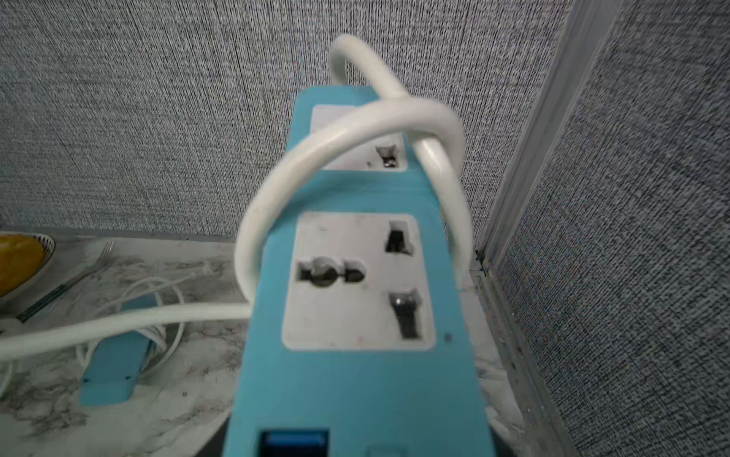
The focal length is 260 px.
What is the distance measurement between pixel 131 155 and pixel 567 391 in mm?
822

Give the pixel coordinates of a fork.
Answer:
[67, 285]

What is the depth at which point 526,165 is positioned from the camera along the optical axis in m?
0.411

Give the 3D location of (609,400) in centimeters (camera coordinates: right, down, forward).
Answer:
(30.2, 19.8, 30.4)

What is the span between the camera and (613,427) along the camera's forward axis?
297 mm

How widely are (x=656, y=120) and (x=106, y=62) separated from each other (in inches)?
29.40

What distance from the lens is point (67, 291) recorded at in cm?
49.1

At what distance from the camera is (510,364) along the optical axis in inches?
15.88

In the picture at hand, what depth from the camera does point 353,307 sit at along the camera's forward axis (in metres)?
0.060

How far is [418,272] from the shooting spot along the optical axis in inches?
2.57

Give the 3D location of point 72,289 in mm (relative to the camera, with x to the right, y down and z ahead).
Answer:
(-552, 123, 495)

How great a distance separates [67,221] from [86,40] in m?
0.429

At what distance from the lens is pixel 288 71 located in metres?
0.383

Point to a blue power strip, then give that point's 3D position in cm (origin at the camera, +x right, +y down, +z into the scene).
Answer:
(355, 376), at (0.0, 2.9, 5.1)

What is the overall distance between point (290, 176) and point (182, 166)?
21.21 inches

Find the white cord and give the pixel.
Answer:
(347, 130)

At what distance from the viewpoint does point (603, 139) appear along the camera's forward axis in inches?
12.81

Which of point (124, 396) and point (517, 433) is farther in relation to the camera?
point (517, 433)

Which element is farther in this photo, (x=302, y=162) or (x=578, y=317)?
(x=578, y=317)

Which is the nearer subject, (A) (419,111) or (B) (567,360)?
(A) (419,111)
